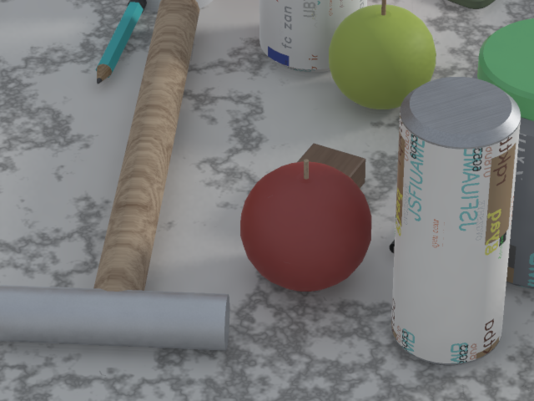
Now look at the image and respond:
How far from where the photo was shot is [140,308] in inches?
34.37

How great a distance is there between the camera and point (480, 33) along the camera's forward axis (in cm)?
110.9

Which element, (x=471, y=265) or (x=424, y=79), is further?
(x=424, y=79)

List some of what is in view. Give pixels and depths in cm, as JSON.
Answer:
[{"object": "pencil", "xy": [119, 39], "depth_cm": 109.0}, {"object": "can", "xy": [453, 218], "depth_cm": 81.7}]

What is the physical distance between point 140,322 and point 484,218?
0.172m

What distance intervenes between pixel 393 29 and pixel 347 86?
41 millimetres

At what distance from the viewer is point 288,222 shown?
34.74 inches

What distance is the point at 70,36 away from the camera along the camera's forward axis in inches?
43.78

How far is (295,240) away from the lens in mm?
882

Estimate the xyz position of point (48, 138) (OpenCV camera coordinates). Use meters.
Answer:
(-0.121, -0.035, 1.028)

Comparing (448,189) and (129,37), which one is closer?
(448,189)

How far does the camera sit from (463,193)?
2.653 feet

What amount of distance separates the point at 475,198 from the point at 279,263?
0.120 metres

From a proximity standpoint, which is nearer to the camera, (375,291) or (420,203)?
(420,203)

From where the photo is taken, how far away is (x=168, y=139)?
3.255 ft

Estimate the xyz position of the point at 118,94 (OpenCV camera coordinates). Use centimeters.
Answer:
(-8.6, -6.1, 106.1)

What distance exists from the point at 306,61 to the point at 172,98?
9.2 cm

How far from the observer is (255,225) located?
892mm
